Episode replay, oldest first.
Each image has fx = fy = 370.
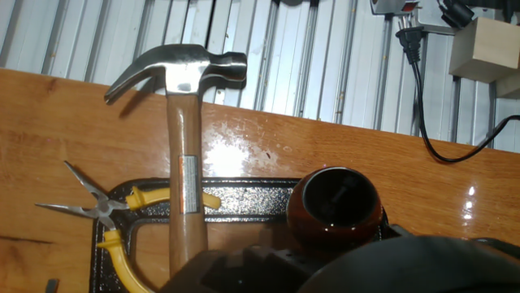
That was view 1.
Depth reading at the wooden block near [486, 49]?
39 cm
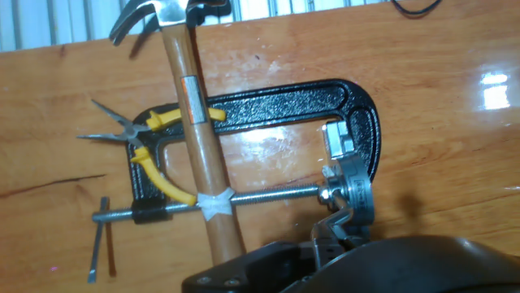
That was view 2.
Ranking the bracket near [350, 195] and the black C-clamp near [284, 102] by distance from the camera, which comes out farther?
The black C-clamp
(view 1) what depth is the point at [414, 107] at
43 cm
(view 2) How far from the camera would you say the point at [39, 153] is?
45 cm
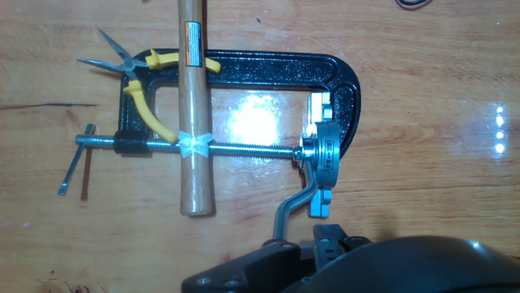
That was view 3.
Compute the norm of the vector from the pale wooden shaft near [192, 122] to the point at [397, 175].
26 cm
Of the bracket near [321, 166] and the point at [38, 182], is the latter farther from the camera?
Yep
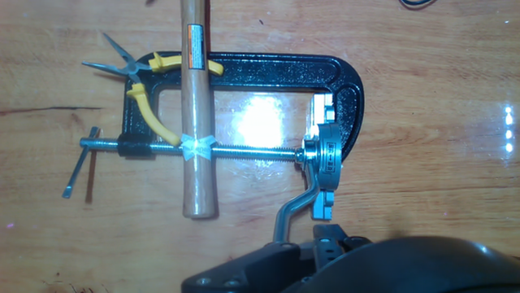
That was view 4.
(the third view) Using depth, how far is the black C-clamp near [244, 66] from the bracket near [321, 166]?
17 cm
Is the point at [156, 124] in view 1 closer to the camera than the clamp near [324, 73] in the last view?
Yep
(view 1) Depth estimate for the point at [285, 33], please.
42 cm
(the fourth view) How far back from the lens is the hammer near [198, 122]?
43 cm
